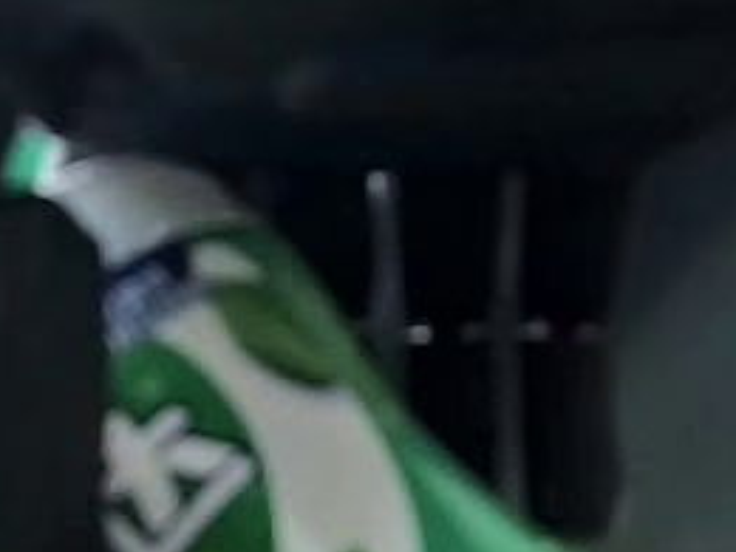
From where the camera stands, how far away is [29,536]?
0.259ft

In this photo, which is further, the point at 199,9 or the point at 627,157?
the point at 627,157

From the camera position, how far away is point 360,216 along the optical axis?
11.8cm

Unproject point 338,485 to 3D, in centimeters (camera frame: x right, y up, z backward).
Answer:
(-0.3, -2.2, -8.9)

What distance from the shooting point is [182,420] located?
0.089 meters

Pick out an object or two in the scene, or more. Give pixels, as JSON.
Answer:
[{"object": "tub", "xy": [295, 542]}]

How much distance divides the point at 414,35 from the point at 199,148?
0.099 feet

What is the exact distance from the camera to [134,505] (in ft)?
0.288

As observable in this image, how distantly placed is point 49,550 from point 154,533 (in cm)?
1.1

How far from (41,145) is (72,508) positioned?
1.34 inches

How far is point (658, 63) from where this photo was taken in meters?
0.074

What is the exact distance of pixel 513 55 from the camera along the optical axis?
71 mm

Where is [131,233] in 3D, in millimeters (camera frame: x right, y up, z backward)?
(-25, 4, -92)

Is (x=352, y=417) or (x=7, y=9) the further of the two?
(x=352, y=417)

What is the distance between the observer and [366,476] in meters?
0.090

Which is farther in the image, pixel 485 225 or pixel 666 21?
pixel 485 225

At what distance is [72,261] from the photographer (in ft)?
0.259
